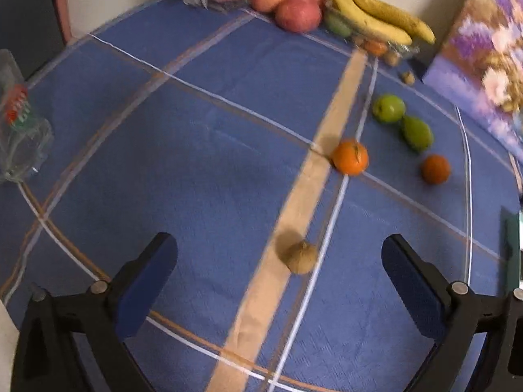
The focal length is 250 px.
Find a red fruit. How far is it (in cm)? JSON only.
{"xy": [299, 13], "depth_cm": 35.2}
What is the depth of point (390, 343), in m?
0.162
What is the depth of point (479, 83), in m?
0.361
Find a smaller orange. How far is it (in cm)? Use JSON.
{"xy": [349, 157], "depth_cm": 23.3}
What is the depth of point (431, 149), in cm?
30.7
